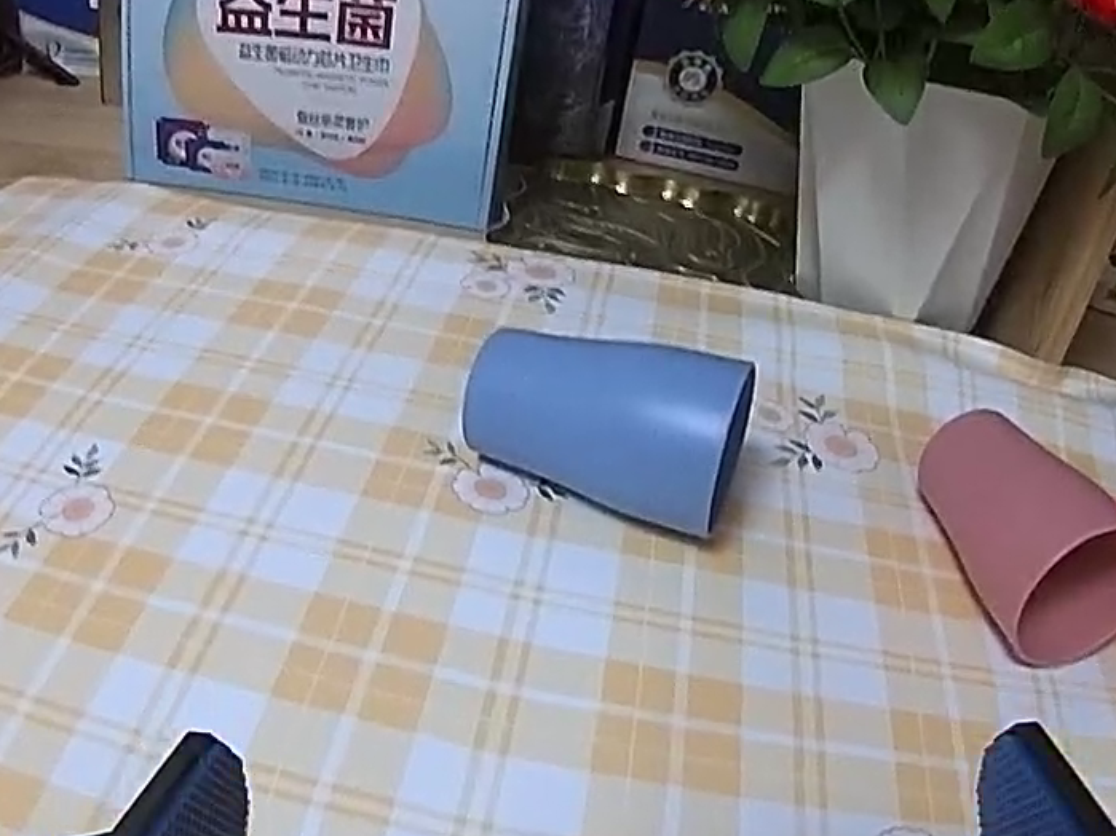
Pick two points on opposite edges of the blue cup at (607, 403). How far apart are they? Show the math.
Real size ≈ 6.2 cm
Opposite edges: (580, 495), (626, 342)
Size in the image = √((626 − 580)² + (495 − 342)²) = 160 px
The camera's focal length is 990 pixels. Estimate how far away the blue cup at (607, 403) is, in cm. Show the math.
Depth = focal length × real size ÷ size in the image = 990 × 6.2 ÷ 160 = 38.4 cm
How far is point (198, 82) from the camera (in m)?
0.59
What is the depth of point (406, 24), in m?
0.57
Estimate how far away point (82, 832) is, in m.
0.25
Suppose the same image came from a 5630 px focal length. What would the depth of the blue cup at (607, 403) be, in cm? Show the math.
Depth = focal length × real size ÷ size in the image = 5630 × 6.2 ÷ 160 = 218.2 cm
